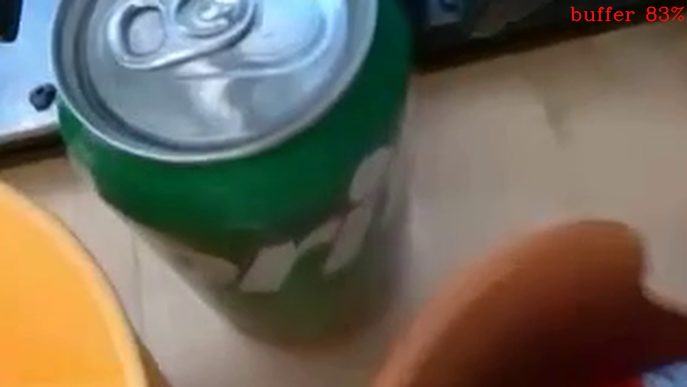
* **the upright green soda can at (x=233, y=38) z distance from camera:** 11 centimeters
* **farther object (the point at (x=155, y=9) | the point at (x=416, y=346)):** the point at (x=155, y=9)
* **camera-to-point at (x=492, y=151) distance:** 23 centimeters
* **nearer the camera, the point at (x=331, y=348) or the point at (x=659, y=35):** the point at (x=331, y=348)
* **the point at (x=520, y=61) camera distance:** 25 centimeters
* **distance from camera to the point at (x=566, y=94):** 24 centimeters
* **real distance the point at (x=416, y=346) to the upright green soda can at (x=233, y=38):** 6 centimeters
